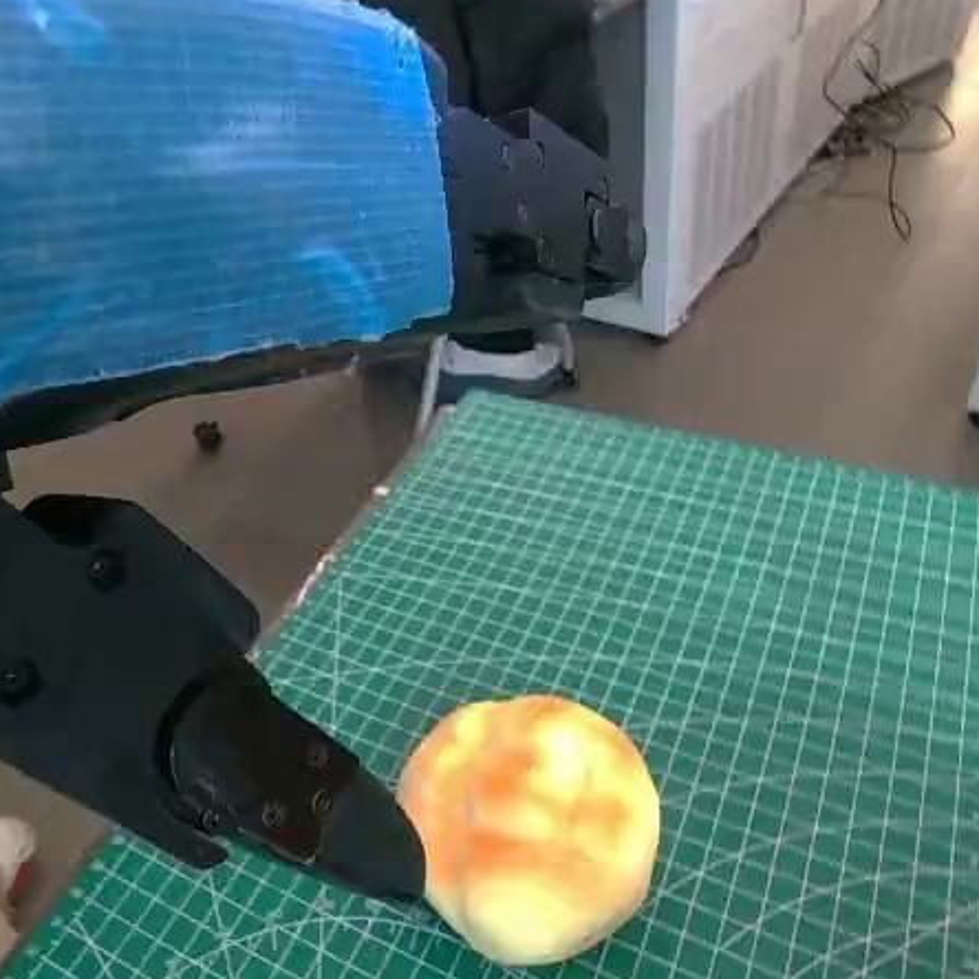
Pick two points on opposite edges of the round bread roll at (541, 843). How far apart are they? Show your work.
Physical span ≈ 7.4 cm
Edges: (499, 699), (575, 955)
Apparent span = √((575 − 499)² + (955 − 699)²) = 267 px
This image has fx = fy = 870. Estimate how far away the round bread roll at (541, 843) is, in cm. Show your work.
Distance from the camera = focal length × physical span / apparent span = 870 × 7.4 / 267 = 24.1 cm
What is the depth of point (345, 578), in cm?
38.1
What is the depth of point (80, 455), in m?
1.690
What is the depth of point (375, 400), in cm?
171.1
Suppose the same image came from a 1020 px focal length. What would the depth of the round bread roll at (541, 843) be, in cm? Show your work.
Distance from the camera = focal length × physical span / apparent span = 1020 × 7.4 / 267 = 28.3 cm
